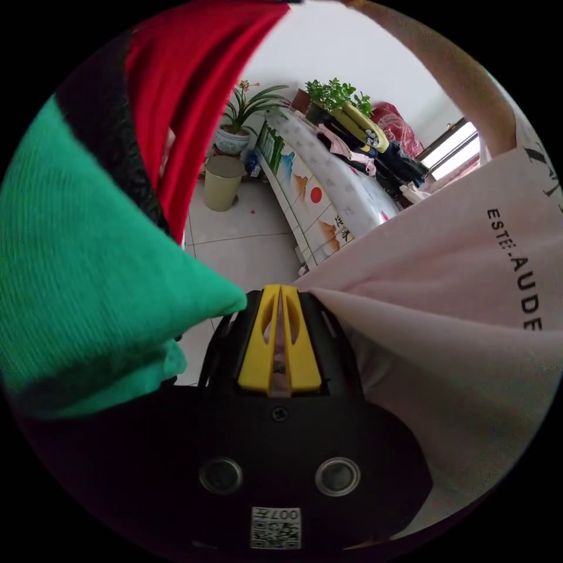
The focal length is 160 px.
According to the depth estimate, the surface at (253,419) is 0.044 m from the camera.
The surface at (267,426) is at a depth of 0.043 m.
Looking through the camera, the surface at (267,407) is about 0.048 m away.
